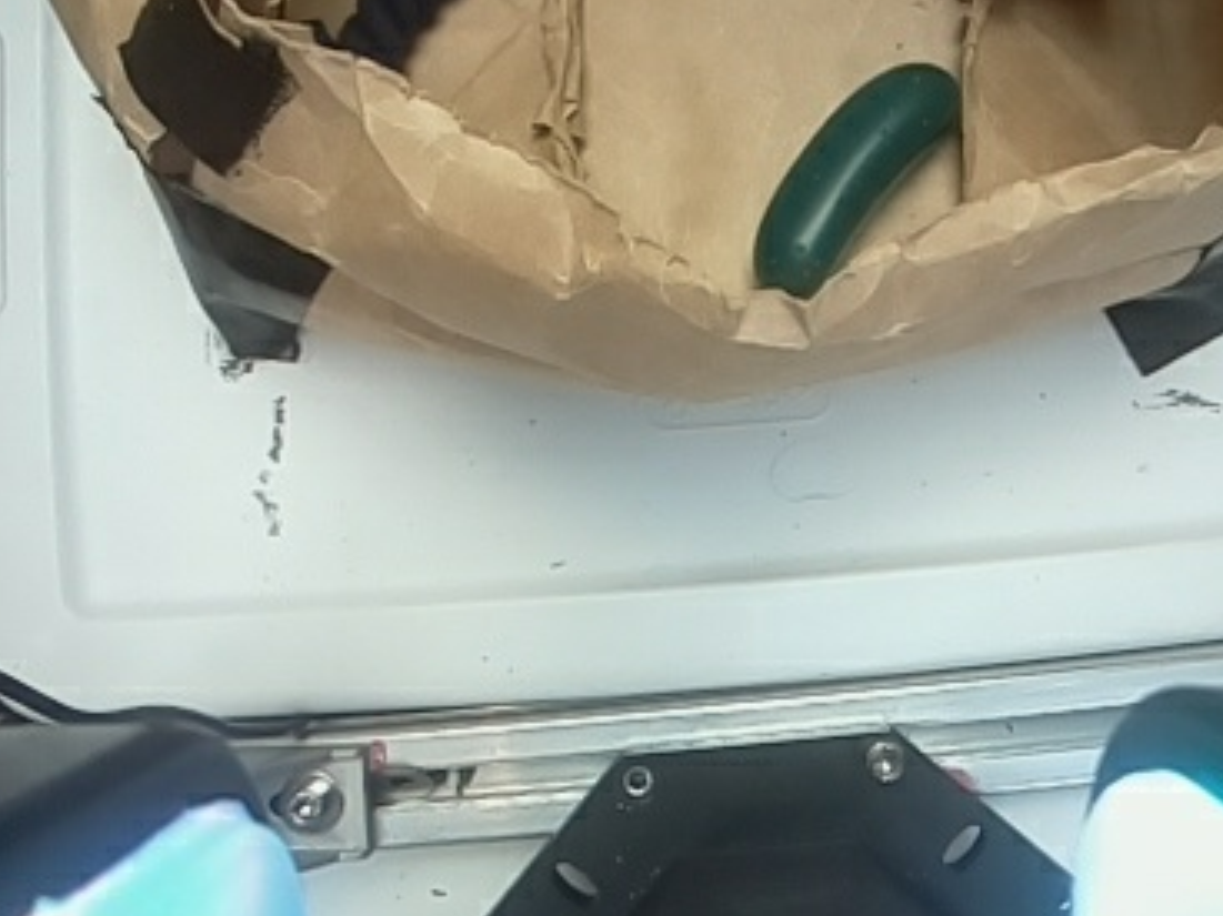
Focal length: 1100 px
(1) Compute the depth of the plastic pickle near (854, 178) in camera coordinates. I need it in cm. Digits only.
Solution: 26.6
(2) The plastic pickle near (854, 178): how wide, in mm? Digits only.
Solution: 24
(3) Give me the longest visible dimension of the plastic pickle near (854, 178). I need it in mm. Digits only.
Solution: 71
